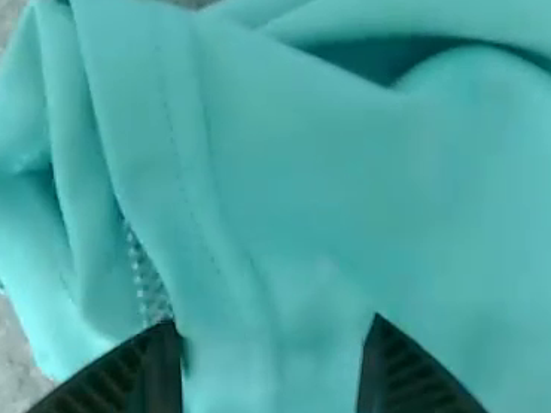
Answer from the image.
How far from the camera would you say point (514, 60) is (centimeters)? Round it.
13 centimeters.
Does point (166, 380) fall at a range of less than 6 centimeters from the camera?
nope
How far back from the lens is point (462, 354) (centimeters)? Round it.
14 centimeters from the camera.
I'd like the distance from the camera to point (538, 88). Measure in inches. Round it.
Depth: 5 inches.
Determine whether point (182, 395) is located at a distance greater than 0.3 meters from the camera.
nope
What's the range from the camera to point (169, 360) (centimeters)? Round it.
It's 12 centimeters away.
